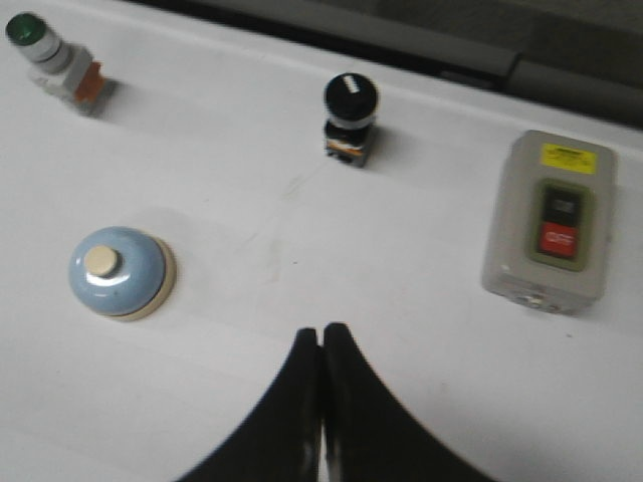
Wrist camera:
In real life, the grey switch box at (546, 261) is about 10.9 cm long.
Looking through the camera, the grey switch box at (546, 261) is about 28.8 cm away.
